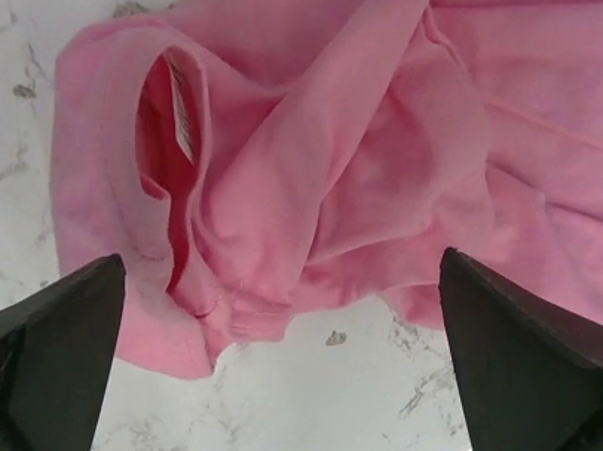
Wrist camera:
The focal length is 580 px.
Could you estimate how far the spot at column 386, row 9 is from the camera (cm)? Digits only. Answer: 20.1
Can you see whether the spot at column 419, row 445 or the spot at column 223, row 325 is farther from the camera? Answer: spot at column 419, row 445
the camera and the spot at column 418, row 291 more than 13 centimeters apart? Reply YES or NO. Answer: YES.
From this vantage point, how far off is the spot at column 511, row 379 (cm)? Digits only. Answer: 10.6
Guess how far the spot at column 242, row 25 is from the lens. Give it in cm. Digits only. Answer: 24.8
